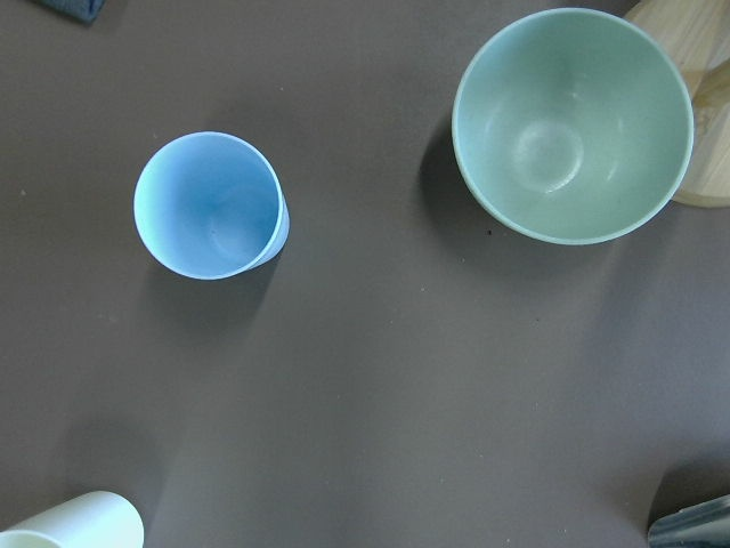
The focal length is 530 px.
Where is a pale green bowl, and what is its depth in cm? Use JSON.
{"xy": [572, 125], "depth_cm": 34.3}
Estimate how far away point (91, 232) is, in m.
0.357
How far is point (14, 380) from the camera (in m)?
0.355
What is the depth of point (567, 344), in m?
0.346
